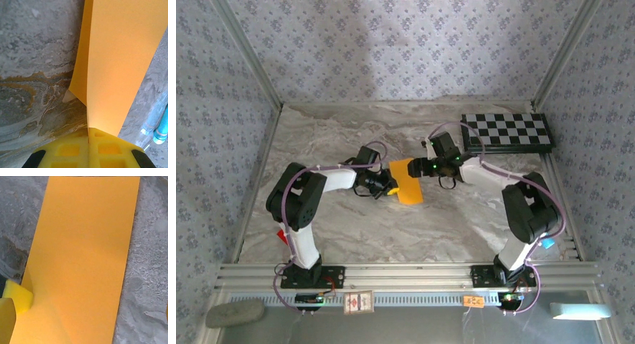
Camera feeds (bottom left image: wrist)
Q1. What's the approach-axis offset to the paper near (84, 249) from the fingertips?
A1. Around 93 mm

